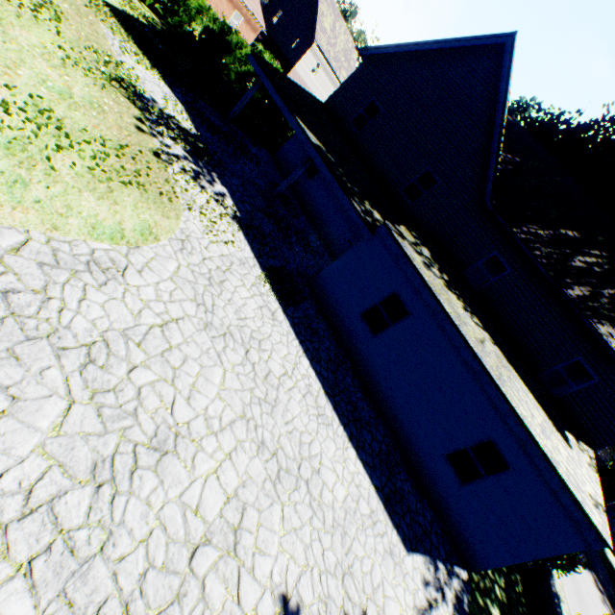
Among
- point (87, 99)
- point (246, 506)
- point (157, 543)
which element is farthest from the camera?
point (87, 99)

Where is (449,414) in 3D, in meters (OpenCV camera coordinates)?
(4.25, 3.21, 9.21)

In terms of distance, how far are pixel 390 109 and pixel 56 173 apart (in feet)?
49.8

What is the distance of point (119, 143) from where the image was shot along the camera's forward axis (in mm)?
7312

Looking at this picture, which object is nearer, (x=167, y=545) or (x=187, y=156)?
(x=167, y=545)

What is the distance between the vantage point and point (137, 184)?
696 centimetres

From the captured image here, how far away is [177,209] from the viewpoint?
7.61m

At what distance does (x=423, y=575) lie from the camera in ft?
22.9

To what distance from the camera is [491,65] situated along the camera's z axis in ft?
43.5

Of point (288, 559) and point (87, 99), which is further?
point (87, 99)

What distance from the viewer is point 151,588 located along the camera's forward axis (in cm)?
328

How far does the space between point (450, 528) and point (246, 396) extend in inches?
313

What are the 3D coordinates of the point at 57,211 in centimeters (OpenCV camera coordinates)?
(-404, -154, 496)

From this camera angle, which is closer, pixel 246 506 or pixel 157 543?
pixel 157 543

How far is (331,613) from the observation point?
471cm

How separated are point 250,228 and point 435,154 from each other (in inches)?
389

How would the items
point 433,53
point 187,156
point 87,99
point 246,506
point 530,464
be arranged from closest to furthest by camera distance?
point 246,506, point 87,99, point 530,464, point 187,156, point 433,53

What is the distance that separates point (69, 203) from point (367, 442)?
8477 mm

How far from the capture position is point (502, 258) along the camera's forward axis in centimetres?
1289

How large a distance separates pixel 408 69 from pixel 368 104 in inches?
89.6

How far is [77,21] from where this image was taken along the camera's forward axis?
29.8 ft

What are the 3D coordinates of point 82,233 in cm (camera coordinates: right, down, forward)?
(-374, -124, 511)

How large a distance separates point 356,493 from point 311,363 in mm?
3199
